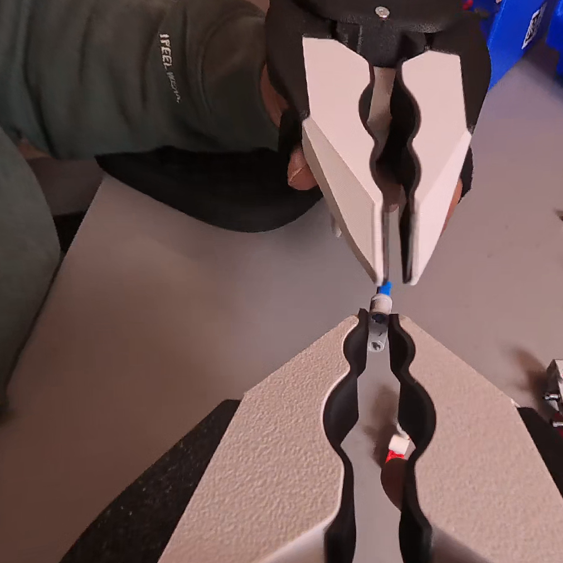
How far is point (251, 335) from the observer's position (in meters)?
0.27

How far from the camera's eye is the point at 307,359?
108 mm

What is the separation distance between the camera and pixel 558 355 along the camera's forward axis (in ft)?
0.75

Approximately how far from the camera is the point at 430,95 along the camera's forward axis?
0.18 metres

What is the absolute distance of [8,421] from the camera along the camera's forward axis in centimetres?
25.3

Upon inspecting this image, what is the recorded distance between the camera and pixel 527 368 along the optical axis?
227 millimetres

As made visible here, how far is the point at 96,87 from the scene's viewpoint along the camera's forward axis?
0.36 m
